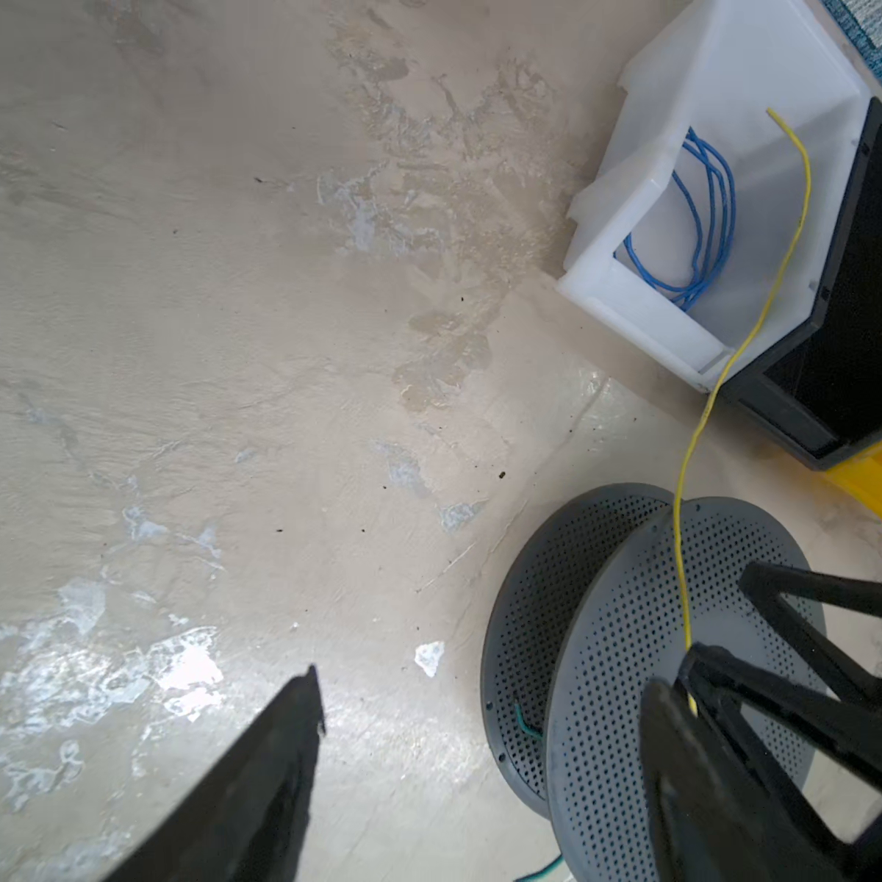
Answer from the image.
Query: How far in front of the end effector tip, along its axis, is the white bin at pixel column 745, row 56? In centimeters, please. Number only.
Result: 28.3
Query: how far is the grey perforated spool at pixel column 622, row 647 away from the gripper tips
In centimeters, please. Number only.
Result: 15.7
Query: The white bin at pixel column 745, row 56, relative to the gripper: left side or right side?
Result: right
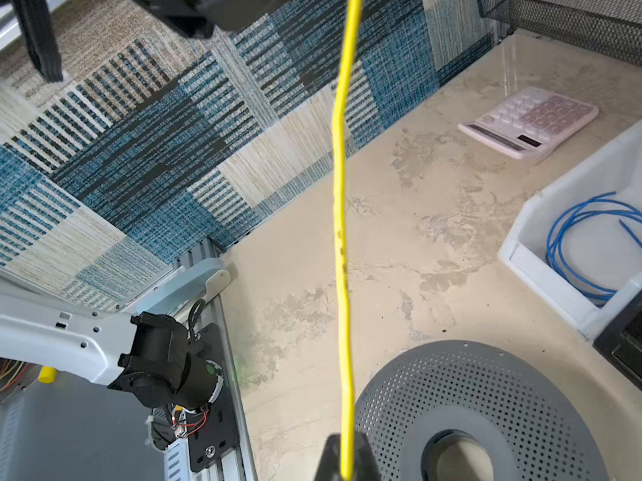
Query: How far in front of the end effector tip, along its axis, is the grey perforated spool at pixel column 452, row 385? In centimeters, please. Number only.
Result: 15.6
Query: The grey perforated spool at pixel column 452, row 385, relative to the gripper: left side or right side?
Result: right
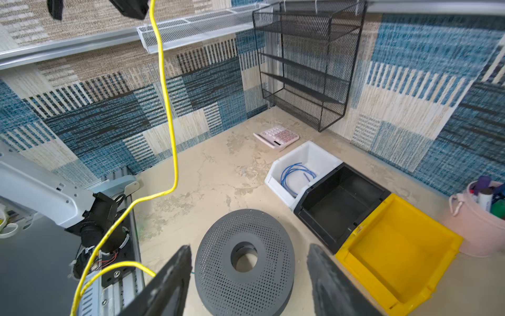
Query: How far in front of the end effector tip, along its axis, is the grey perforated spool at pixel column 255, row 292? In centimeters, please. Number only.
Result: 11.6
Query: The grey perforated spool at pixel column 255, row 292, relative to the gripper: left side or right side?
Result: right
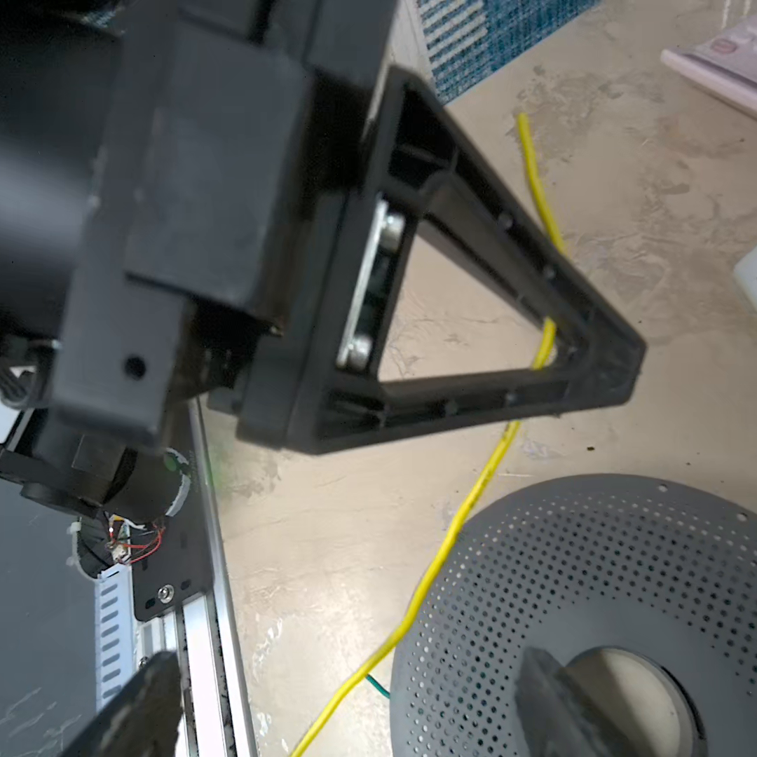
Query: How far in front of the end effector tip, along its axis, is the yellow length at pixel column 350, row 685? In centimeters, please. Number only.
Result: 13.4
